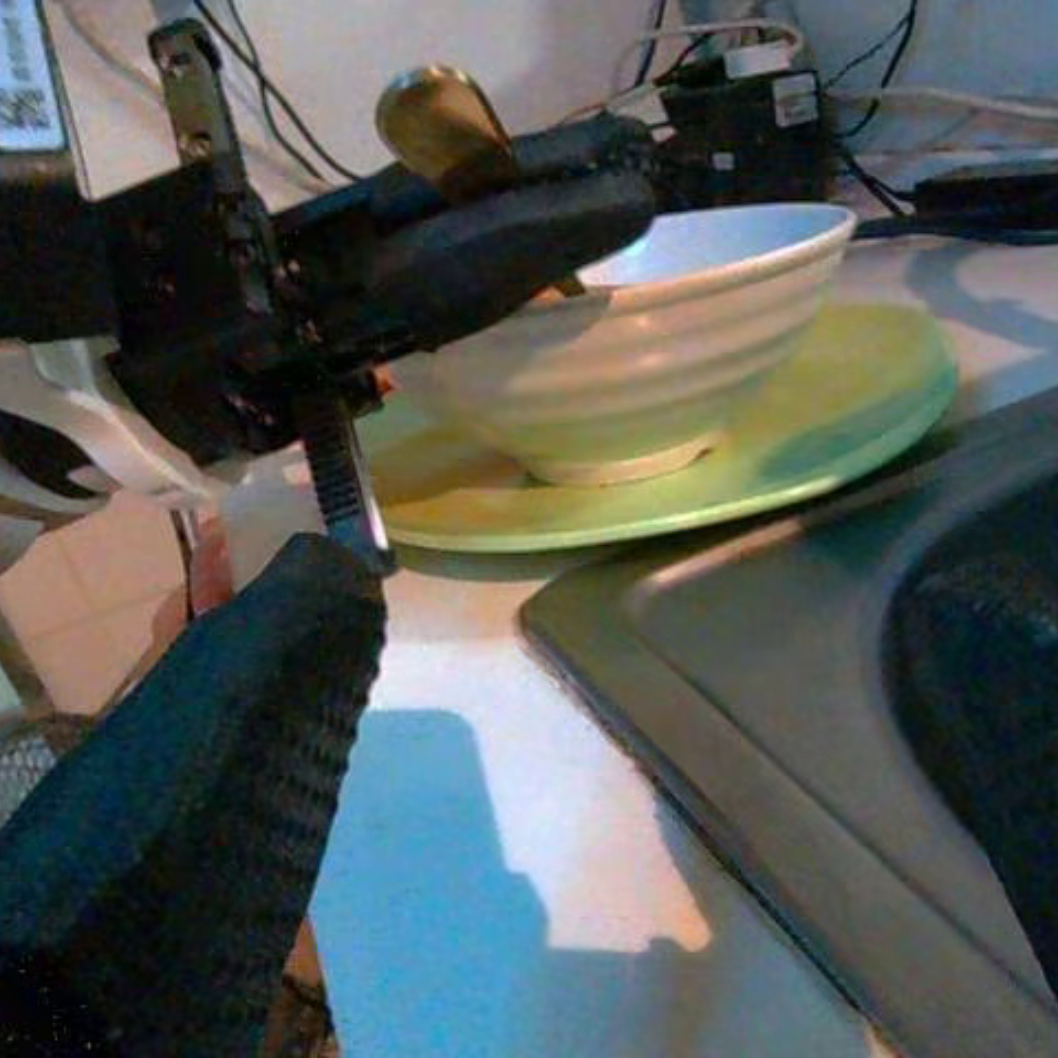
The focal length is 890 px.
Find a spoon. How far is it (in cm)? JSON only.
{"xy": [446, 124], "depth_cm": 15.8}
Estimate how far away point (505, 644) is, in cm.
22.2
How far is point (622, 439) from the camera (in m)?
0.247
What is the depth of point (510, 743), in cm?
18.7
